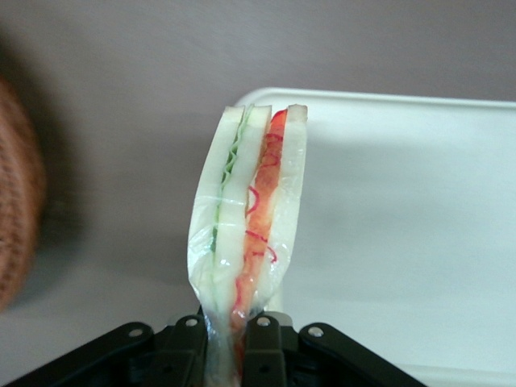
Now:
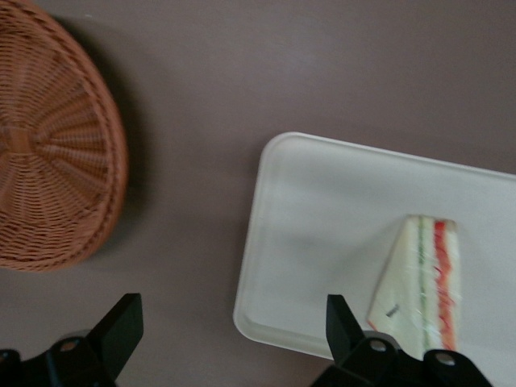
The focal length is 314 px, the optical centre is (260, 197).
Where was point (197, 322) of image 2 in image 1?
hidden
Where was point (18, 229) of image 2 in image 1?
out of view
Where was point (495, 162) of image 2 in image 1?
out of view
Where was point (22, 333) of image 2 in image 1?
out of view
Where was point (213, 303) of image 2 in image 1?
hidden
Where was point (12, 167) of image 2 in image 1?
out of view
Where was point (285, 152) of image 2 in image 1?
hidden
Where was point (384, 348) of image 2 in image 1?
on the gripper
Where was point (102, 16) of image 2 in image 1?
out of view
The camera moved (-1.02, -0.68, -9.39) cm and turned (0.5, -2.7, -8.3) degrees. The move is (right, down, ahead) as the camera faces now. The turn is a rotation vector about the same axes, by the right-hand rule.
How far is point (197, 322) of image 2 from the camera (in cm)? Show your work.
Match in image 1: hidden, so can't triangulate
Depth ≈ 41.5 cm
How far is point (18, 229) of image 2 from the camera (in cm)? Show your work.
Match in image 1: out of view, so can't triangulate
Depth ≈ 38.4 cm
